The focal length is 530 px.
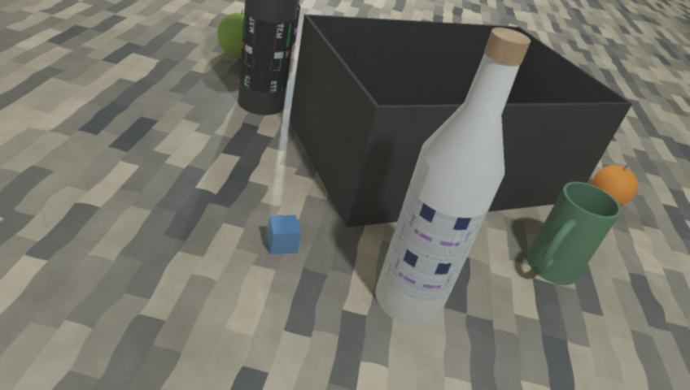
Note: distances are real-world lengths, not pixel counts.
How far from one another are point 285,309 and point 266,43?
0.407 metres

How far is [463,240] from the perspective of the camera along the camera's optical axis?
482mm

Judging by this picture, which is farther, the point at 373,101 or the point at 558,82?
the point at 558,82

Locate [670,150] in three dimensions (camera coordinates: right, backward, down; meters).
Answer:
(0.627, -1.013, -0.085)

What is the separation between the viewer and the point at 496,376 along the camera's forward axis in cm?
51.9

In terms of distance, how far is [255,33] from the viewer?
2.473ft

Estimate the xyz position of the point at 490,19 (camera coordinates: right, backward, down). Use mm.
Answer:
(409, -1482, -496)

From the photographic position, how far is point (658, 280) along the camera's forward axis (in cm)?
68.7

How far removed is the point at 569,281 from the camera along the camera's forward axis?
25.31 inches

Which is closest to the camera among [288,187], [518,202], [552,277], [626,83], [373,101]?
[373,101]

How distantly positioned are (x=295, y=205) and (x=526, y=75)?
464mm

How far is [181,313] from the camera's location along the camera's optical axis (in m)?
0.508

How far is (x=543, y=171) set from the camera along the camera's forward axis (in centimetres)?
72.5

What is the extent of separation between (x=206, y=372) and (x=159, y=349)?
4.9 centimetres

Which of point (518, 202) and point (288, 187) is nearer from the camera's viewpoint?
point (288, 187)

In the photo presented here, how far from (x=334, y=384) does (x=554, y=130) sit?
428 millimetres

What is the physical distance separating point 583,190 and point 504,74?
0.973 feet

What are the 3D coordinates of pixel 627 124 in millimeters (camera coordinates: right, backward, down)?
(577, -1073, -144)

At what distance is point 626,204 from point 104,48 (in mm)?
903

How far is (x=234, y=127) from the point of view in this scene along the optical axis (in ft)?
2.581

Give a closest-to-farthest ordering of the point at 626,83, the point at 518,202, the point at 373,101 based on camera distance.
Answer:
the point at 373,101 → the point at 518,202 → the point at 626,83

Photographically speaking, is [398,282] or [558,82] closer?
[398,282]

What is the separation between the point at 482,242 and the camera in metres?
0.681
